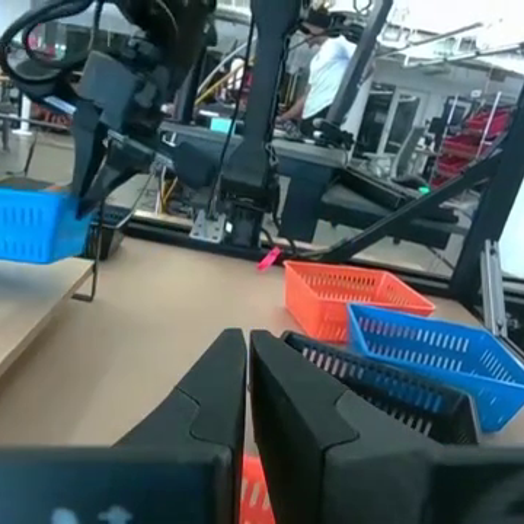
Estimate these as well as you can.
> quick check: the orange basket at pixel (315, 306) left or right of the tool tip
For alignment with the orange basket at pixel (315, 306), the direction of travel is right.
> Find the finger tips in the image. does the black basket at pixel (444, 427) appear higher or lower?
In the image, the black basket at pixel (444, 427) appears lower than the finger tips.
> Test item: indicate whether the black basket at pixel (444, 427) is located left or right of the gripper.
Compared with the jaws, the black basket at pixel (444, 427) is off to the right.
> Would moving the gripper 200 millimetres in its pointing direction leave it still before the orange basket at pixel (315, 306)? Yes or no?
yes
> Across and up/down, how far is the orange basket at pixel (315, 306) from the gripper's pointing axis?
In the gripper's frame, pointing the fingers straight at the orange basket at pixel (315, 306) calls for a shift of 0.105 metres right and 0.154 metres down.
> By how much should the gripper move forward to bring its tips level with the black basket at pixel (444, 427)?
In the pointing direction, the distance still to close between the jaws and the black basket at pixel (444, 427) is 0.203 metres.
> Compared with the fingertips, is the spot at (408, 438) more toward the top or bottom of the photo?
The spot at (408, 438) is closer to the bottom edge than the fingertips.
